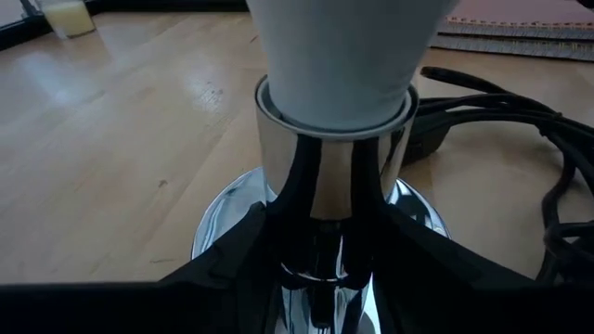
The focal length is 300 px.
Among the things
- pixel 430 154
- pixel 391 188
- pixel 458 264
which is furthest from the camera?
pixel 430 154

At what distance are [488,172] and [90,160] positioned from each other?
24.0 cm

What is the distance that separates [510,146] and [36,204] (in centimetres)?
27.7

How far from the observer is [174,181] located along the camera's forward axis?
0.171 metres

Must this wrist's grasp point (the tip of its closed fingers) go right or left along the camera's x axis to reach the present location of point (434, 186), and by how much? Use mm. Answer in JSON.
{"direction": "right", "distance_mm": 62}

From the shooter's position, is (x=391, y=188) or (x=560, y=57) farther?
(x=560, y=57)

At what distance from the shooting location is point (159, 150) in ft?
0.640

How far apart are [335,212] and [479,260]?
0.115 feet

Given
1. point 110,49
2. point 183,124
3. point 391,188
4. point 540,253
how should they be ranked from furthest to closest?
point 110,49, point 183,124, point 540,253, point 391,188

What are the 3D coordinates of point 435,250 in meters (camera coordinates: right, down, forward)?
(0.033, 0.020, 0.072)

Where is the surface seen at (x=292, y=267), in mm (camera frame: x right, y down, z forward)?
(-2, 31, 94)

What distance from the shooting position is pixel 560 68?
26.1 centimetres

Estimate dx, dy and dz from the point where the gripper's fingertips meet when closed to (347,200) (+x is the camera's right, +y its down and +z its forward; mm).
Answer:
(3, -11, -30)

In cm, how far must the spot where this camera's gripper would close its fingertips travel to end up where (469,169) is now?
10.7

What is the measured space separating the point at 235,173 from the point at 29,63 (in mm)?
325

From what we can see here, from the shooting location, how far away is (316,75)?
0.060 meters

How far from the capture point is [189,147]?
19.6 centimetres

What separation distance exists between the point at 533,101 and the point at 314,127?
0.575ft

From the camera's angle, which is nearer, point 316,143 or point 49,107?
point 316,143

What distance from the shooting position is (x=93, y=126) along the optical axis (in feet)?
0.724

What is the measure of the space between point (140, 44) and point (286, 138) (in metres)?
0.376

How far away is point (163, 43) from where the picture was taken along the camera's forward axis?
0.358 meters

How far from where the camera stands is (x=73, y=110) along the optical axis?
9.49 inches

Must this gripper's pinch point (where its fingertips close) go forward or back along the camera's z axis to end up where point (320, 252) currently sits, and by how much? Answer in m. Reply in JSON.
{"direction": "back", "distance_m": 0.021}

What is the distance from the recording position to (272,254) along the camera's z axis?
9.3cm

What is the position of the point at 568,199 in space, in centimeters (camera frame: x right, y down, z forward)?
(13.6, 1.6, 15.0)

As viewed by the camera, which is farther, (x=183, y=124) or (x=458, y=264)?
(x=183, y=124)
